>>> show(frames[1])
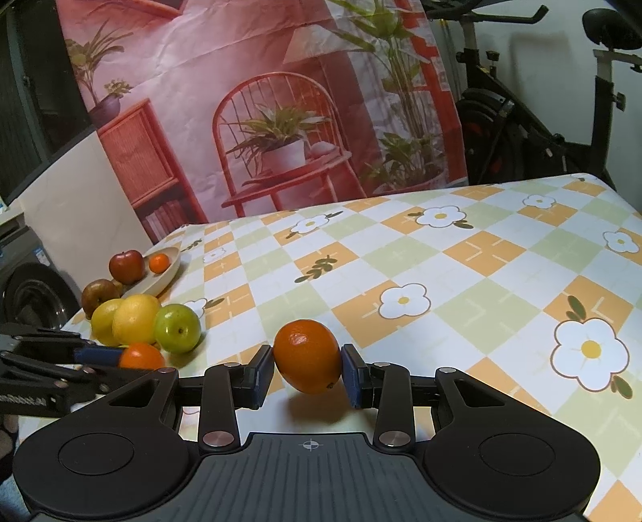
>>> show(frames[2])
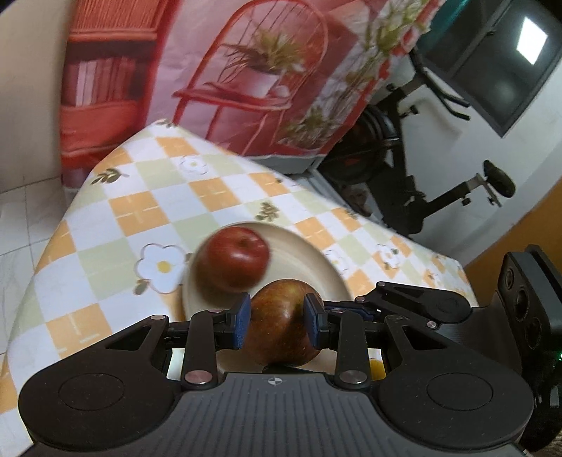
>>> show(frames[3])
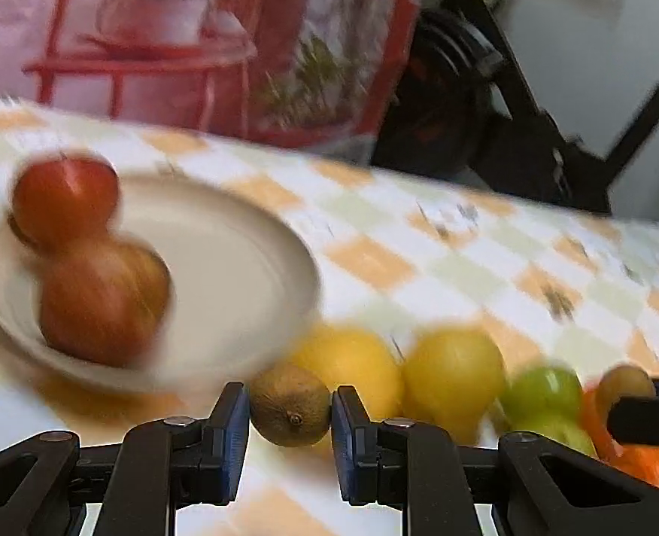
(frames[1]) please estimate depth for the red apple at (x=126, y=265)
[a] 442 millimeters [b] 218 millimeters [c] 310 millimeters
a

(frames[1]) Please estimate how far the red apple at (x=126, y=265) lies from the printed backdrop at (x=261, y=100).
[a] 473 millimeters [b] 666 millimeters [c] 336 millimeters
b

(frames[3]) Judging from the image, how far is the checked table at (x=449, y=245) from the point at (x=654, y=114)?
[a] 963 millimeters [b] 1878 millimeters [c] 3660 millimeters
a

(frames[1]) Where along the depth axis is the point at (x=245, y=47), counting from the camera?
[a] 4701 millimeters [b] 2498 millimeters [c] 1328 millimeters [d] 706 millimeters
d

